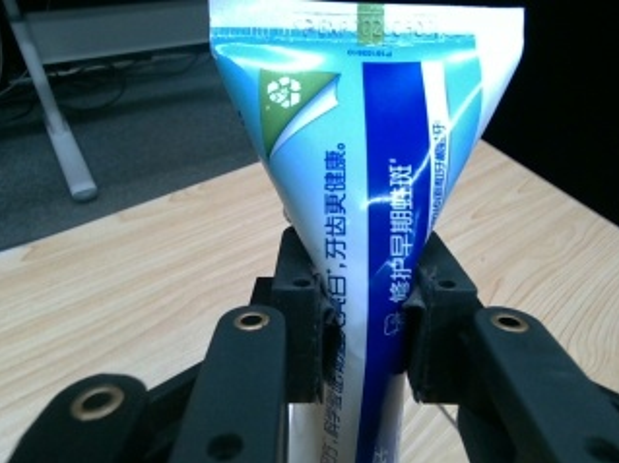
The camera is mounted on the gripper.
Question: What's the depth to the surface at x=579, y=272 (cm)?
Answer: 37 centimeters

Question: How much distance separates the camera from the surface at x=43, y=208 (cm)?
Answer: 116 centimeters

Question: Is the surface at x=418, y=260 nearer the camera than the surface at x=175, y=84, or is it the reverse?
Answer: the surface at x=418, y=260

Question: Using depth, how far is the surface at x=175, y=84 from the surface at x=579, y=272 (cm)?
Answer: 165 centimeters

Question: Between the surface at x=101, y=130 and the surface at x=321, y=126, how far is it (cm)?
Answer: 155 centimeters

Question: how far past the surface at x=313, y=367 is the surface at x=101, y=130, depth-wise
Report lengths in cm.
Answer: 134 centimeters

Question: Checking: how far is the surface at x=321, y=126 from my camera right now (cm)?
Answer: 8 centimeters

